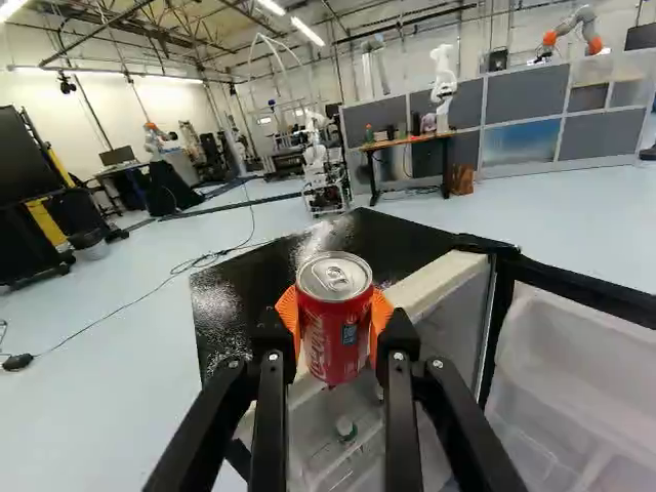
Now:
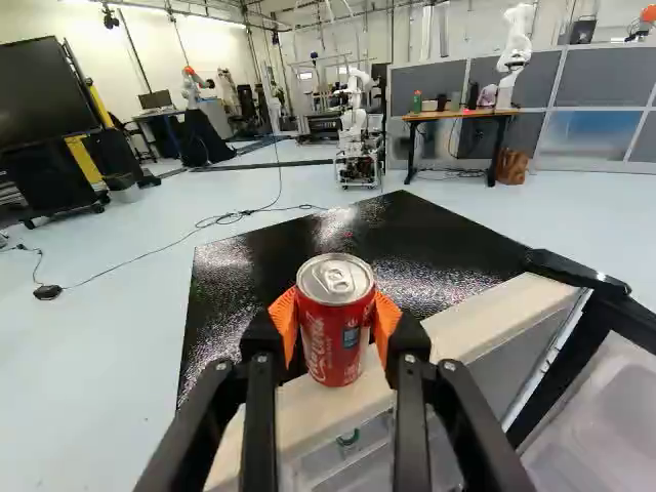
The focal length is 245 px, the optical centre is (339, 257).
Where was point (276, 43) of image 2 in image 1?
[233, 94]
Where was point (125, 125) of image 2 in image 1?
[87, 183]
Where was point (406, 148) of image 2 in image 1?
[367, 174]
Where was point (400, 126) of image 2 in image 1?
[358, 156]
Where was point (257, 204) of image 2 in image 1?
[232, 243]
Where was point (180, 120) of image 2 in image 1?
[145, 172]
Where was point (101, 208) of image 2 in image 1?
[67, 269]
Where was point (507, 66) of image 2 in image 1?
[439, 96]
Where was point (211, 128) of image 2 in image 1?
[177, 177]
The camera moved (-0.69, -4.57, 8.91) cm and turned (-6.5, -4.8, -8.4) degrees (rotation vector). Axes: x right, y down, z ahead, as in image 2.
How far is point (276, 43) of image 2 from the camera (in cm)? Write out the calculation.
Match in image 1: (233, 94)
Lens distortion: small
With the camera's turn undone = (233, 94) rotated by (6.5, 4.8, 8.4) degrees = (276, 43)
Parallax in x = 276 - 276 = 0 px, too small to triangulate
Estimated depth ≈ 633.2 cm
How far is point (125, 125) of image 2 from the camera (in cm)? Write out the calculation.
Match in image 1: (87, 183)
Lens distortion: too large to triangulate
Estimated depth ≈ 520.9 cm
